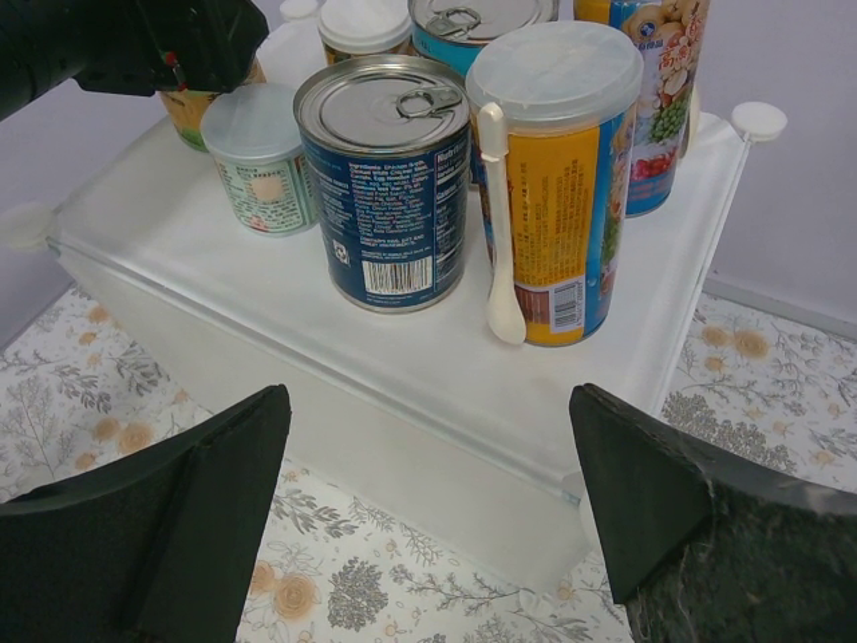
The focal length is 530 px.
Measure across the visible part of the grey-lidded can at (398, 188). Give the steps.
True size ~ 13.4 cm
Opposite edges: (369, 57), (425, 305)
Size in the image = sqrt((425 - 369)**2 + (305 - 57)**2) = 254 px
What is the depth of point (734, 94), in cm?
50.3
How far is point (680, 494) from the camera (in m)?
0.08
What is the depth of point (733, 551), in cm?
6.9
